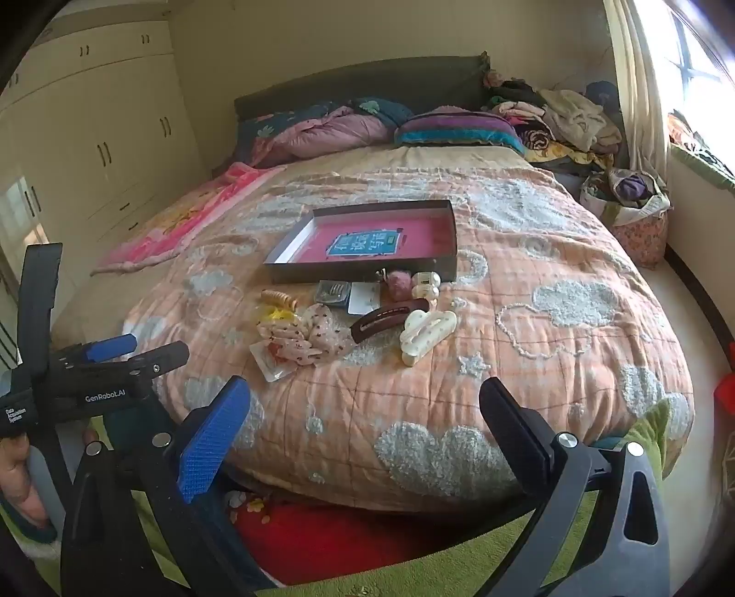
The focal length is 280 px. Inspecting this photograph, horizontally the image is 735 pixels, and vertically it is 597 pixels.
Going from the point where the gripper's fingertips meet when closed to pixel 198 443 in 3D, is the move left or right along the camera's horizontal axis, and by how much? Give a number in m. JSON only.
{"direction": "left", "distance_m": 0.055}

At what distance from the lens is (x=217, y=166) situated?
2.351 m

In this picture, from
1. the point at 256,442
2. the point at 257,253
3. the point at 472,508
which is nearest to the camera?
the point at 472,508

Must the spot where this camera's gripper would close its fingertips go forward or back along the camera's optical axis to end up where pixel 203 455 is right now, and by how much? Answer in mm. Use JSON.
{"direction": "back", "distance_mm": 58}

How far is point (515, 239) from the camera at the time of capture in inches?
16.87

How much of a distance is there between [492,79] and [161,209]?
3038mm

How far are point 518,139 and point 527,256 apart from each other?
113.5 centimetres

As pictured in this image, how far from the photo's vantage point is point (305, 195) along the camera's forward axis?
80.0 cm

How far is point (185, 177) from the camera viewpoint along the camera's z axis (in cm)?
229.2

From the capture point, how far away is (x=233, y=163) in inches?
53.32

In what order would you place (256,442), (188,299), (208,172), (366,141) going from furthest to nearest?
(208,172)
(366,141)
(188,299)
(256,442)

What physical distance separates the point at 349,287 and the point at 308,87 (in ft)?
7.434

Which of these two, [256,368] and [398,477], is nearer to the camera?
[398,477]

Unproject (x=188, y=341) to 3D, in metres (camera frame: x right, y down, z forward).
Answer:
(-0.283, 0.064, 0.383)

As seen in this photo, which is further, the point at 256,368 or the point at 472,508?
the point at 256,368

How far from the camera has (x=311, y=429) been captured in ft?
0.889

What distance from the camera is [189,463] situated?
6.3 centimetres

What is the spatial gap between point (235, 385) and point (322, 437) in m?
0.193

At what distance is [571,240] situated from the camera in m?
0.391

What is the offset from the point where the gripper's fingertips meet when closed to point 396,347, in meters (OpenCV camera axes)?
(0.034, 0.017, 0.192)

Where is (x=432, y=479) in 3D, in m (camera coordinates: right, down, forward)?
(0.066, 0.174, 0.230)

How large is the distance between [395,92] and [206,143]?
2035 mm

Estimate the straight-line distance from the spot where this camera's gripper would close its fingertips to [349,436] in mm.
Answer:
164

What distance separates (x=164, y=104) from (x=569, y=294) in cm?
334.5

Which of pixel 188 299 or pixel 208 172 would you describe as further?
pixel 208 172

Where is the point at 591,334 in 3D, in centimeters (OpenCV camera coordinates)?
(28.4, 4.2, 26.8)

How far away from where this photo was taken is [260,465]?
285 millimetres
